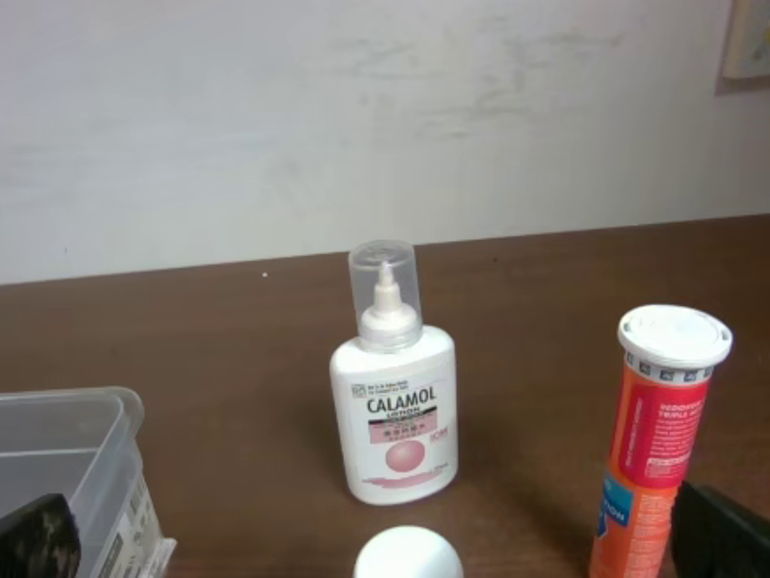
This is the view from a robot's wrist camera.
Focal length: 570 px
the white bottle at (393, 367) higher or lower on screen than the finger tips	higher
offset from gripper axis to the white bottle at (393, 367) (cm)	right 2, down 6
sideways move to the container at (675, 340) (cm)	right 11
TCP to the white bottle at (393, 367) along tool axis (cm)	16
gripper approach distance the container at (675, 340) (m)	0.10
